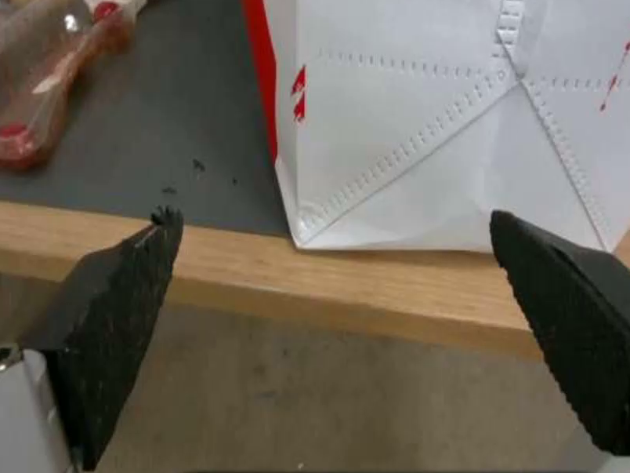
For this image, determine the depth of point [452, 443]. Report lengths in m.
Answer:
Approximately 0.969 m.
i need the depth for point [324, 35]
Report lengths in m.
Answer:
0.179 m, roughly.
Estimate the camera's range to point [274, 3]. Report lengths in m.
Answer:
Point [274, 3] sits about 0.187 m away.
